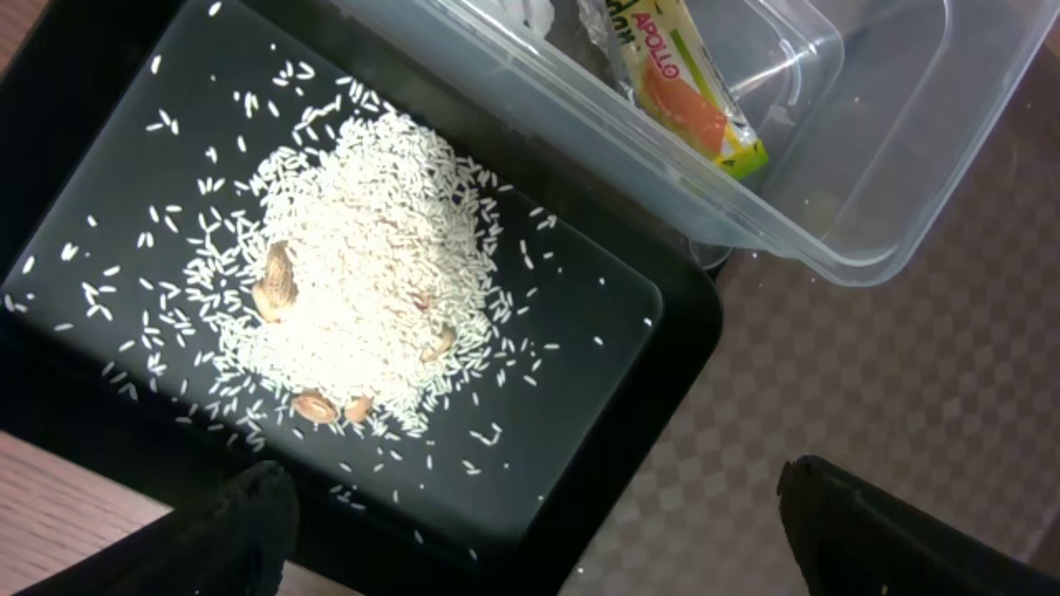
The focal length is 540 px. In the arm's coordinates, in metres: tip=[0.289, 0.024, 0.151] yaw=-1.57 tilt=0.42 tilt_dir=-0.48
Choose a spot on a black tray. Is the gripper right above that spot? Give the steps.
Black tray: pixel (583, 422)
Where the gripper would land: (461, 342)
Error right in the image ≈ 0.060 m
Error up in the image ≈ -0.042 m
Image right, in the arm's axes = (cos(yaw), sin(yaw)) = (cos(-1.57), sin(-1.57)) = (0.001, -1.000)
Image up, in the arm's axes = (-sin(yaw), cos(yaw)) = (1.000, 0.001)
Move = error right × image right + error up × image up = 0.060 × (0.001, -1.000) + (-0.042) × (1.000, 0.001) = (-0.042, -0.060) m
Target = tip + move = (0.289, 0.024) + (-0.042, -0.060) = (0.247, -0.036) m
Length of the move = √((-0.042)² + (-0.060)²) = 0.073 m
Lined up (within 0.02 m)? 0.073 ≥ 0.02, so no
